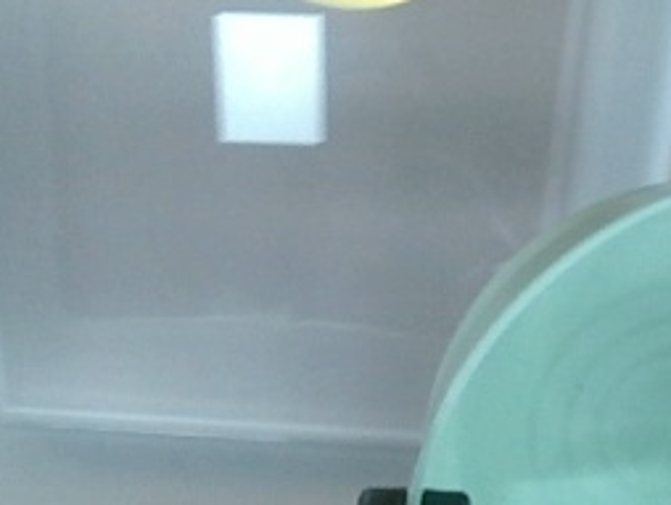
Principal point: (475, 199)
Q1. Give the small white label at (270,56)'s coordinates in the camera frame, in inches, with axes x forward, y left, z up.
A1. (13.9, 2.8, 1.9)

